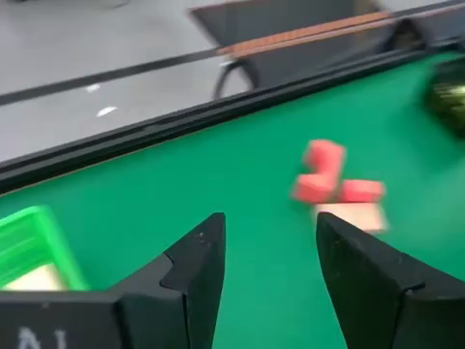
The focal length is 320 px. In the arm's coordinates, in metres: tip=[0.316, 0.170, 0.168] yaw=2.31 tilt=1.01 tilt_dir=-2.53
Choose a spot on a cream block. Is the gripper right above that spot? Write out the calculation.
Cream block: at (34, 277)
Spot straight below the gripper: (213, 332)
Error right in the image ≈ -0.133 m
Error up in the image ≈ 0.025 m
Image right, in the arm's axes = (cos(yaw), sin(yaw)) = (cos(2.31), sin(2.31)) = (-0.674, 0.739)
Image up, in the arm's axes = (-sin(yaw), cos(yaw)) = (-0.739, -0.674)
Move = error right × image right + error up × image up = -0.133 × (-0.674, 0.739) + 0.025 × (-0.739, -0.674) = (0.071, -0.115) m
New position = tip + move = (0.316, 0.170) + (0.071, -0.115) = (0.387, 0.055) m
Length of the move = √(0.071² + (-0.115)²) = 0.135 m
Lined up (within 0.02 m)? 0.135 ≥ 0.02, so no
